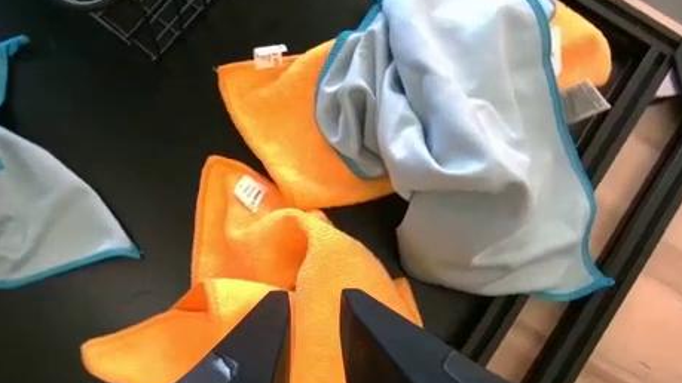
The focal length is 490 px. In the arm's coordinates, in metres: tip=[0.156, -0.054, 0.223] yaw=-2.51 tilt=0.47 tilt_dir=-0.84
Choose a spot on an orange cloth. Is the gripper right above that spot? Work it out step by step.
Orange cloth: at (297, 266)
Spot straight below the gripper: (314, 298)
Error right in the image ≈ -0.009 m
Error up in the image ≈ 0.019 m
Image right, in the arm's axes = (cos(yaw), sin(yaw)) = (cos(-2.51), sin(-2.51)) = (-0.807, -0.590)
Image up, in the arm's axes = (-sin(yaw), cos(yaw)) = (0.590, -0.807)
Move = error right × image right + error up × image up = -0.009 × (-0.807, -0.590) + 0.019 × (0.590, -0.807) = (0.018, -0.010) m
New position = tip + move = (0.156, -0.054) + (0.018, -0.010) = (0.174, -0.064) m
Length of the move = √(0.018² + (-0.010)²) = 0.021 m
Lined up (within 0.02 m)? 0.021 ≥ 0.02, so no
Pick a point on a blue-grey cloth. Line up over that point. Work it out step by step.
Blue-grey cloth: at (459, 103)
Spot straight below the gripper: (314, 298)
Error right in the image ≈ 0.080 m
Error up in the image ≈ 0.108 m
Image right, in the arm's axes = (cos(yaw), sin(yaw)) = (cos(-2.51), sin(-2.51)) = (-0.807, -0.590)
Image up, in the arm's axes = (-sin(yaw), cos(yaw)) = (0.590, -0.807)
Move = error right × image right + error up × image up = 0.080 × (-0.807, -0.590) + 0.108 × (0.590, -0.807) = (-0.001, -0.134) m
New position = tip + move = (0.156, -0.054) + (-0.001, -0.134) = (0.155, -0.188) m
Length of the move = √((-0.001)² + (-0.134)²) = 0.134 m
Lined up before moving (within 0.02 m)? 0.134 ≥ 0.02, so no
